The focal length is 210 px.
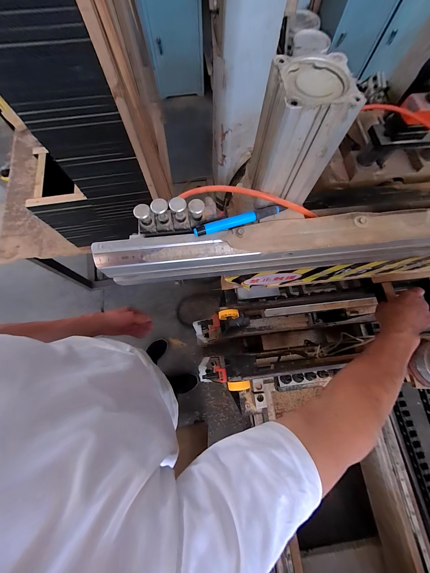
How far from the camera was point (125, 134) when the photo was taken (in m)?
0.474

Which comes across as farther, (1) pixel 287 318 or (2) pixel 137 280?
(1) pixel 287 318

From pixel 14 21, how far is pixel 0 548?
581 mm

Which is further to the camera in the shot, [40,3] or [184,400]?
[184,400]

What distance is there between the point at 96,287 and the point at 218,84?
51.62 inches

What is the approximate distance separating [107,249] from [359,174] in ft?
2.013

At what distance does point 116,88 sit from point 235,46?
35.2 cm

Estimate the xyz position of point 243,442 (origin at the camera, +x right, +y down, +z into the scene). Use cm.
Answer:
(2.9, 15.9, 21.5)

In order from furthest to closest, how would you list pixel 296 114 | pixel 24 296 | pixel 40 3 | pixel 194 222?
pixel 24 296
pixel 40 3
pixel 194 222
pixel 296 114

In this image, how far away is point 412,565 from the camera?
99.1 centimetres

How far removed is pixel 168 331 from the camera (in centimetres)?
149.0

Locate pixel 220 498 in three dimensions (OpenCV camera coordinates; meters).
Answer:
(0.004, 0.167, 0.166)

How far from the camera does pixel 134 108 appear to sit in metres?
0.428

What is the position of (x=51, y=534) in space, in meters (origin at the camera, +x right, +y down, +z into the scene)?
(-0.094, 0.143, 0.122)

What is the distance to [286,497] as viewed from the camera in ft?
0.603

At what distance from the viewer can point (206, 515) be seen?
0.153 metres

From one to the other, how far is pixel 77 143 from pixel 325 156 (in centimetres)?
53.5

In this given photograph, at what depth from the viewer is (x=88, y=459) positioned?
15.5 cm

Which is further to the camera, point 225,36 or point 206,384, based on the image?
point 206,384

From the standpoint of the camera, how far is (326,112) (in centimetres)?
16.8

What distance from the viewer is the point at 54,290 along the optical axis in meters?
1.748

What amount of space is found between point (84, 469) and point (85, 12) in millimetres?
557

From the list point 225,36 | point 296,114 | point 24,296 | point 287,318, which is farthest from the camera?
point 24,296
